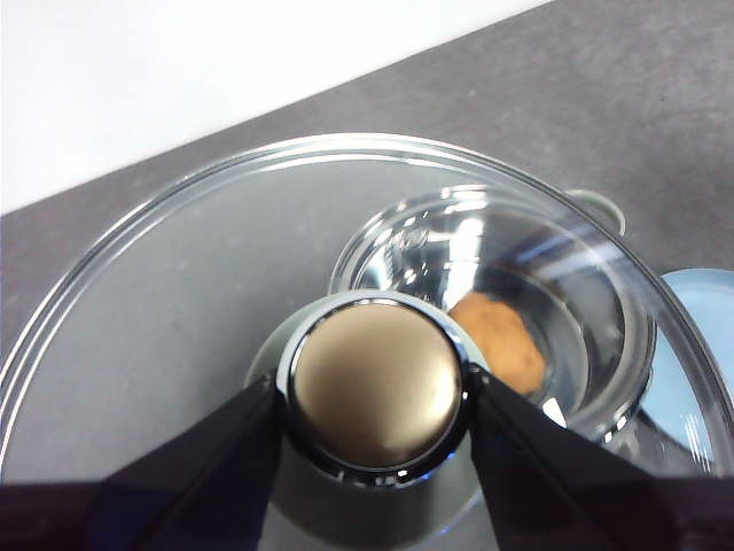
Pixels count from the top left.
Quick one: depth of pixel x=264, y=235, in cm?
57.4
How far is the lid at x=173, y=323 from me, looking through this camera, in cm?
56.1
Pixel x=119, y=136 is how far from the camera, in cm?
68.2
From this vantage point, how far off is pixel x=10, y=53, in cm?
55.0
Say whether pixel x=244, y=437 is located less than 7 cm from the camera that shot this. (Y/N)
N.
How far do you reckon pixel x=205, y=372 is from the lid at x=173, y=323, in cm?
7.2
